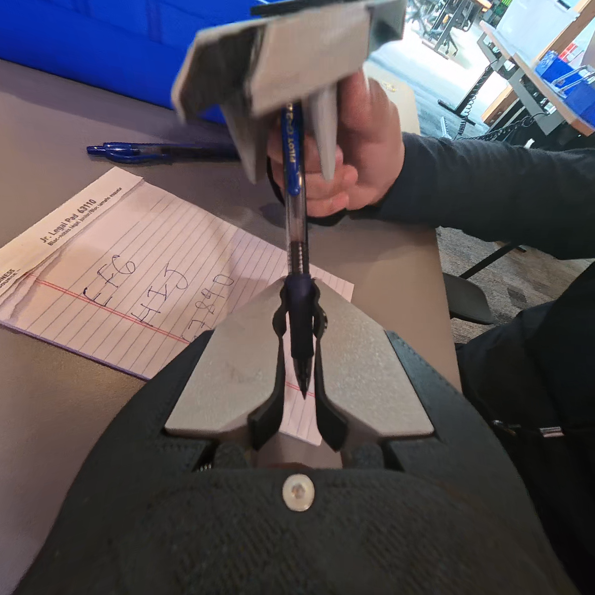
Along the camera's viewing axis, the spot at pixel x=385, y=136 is 18 centimeters out.
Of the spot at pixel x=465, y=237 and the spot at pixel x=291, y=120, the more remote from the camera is the spot at pixel x=465, y=237.
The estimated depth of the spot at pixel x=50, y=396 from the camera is 13 centimeters.
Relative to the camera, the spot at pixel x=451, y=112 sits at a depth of 324 centimeters.
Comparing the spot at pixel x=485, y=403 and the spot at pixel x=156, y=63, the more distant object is the spot at pixel x=485, y=403.
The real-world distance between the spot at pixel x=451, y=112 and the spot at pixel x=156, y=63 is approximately 410 centimeters.
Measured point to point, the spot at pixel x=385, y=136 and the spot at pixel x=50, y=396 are 24 centimeters apart.
